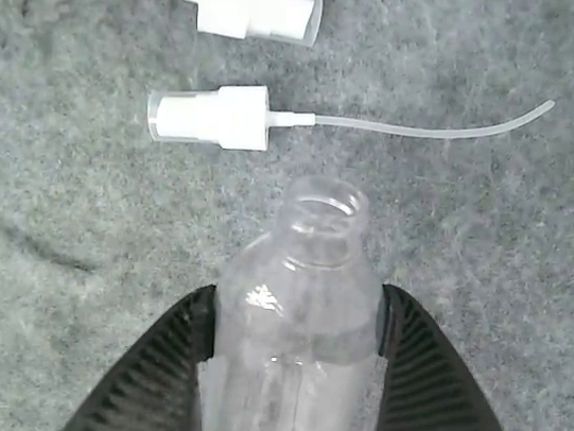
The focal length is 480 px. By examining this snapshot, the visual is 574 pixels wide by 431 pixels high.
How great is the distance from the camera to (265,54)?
19.1cm

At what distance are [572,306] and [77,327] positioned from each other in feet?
0.706

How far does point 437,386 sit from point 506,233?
13.1cm

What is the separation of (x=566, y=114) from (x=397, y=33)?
0.079m

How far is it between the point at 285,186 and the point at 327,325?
0.265 ft

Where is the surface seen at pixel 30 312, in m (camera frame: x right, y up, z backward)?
(-0.105, -0.040, -0.202)

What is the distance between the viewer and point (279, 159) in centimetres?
19.7

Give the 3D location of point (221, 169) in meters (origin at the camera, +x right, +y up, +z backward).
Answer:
(-0.027, 0.019, -0.197)

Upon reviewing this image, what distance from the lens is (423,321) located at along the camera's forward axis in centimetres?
11.5

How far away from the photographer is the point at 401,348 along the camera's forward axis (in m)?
0.107

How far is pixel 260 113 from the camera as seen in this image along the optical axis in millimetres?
174

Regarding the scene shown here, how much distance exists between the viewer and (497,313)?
209 mm

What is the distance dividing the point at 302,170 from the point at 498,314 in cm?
10.9

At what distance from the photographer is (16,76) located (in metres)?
0.190

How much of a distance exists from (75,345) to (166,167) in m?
0.084

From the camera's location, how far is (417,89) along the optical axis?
0.194 m

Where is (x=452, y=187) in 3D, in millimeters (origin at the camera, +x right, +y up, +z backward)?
(70, 12, -200)

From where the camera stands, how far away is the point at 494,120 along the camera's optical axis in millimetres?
195
